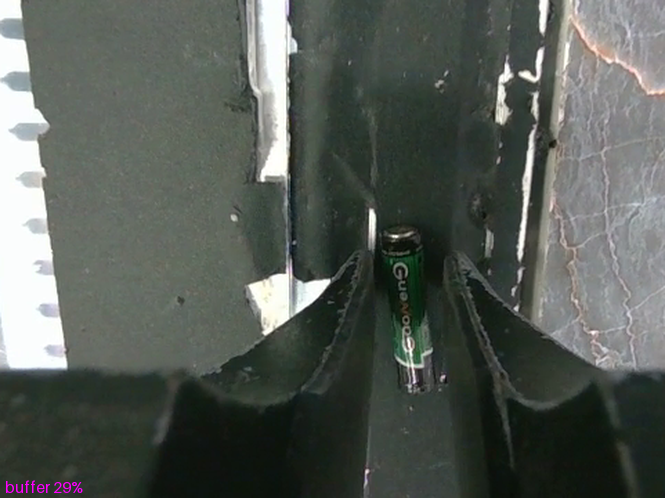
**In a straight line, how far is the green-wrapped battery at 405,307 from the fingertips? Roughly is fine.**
Roughly 1 cm.

